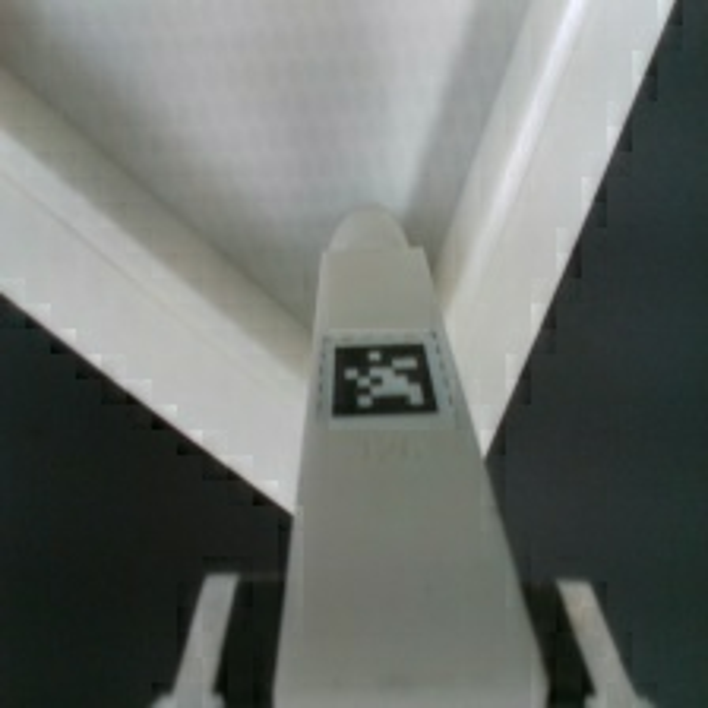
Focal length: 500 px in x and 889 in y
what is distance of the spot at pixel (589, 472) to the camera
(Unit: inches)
8.1
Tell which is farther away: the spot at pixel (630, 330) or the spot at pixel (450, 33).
spot at pixel (630, 330)
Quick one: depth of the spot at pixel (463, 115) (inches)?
6.7
